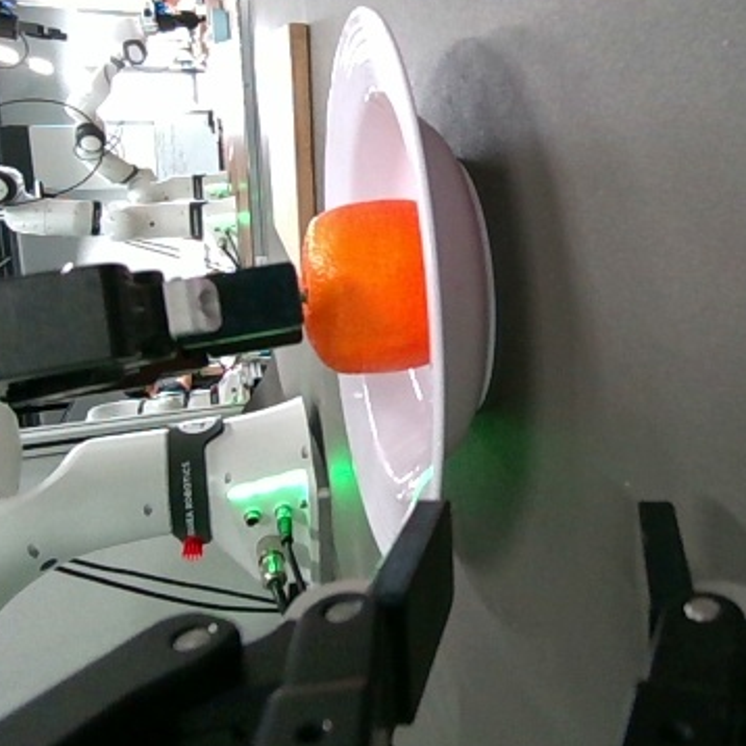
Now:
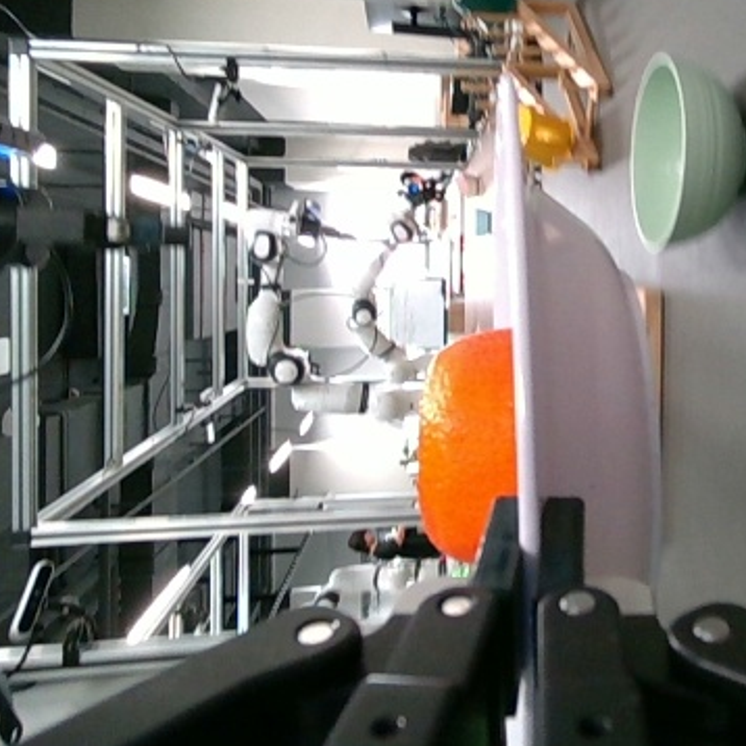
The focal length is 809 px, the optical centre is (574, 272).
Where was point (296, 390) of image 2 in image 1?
[10, 210]
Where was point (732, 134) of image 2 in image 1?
out of view
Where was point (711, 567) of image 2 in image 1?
hidden
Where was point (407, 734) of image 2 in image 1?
on the gripper
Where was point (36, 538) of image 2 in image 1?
out of view
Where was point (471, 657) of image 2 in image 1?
on the gripper
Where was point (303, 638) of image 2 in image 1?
on the gripper
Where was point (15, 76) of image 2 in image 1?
out of view
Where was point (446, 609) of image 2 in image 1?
on the gripper
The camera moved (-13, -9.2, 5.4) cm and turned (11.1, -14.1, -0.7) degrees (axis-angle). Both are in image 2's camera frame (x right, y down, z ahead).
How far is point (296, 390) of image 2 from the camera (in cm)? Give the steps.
Match in image 1: (10, 210)
Lens distortion: too large to triangulate
Estimated depth ≈ 255.8 cm
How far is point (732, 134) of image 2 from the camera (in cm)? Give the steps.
Match in image 1: out of view, so can't triangulate
Estimated depth ≈ 51.4 cm
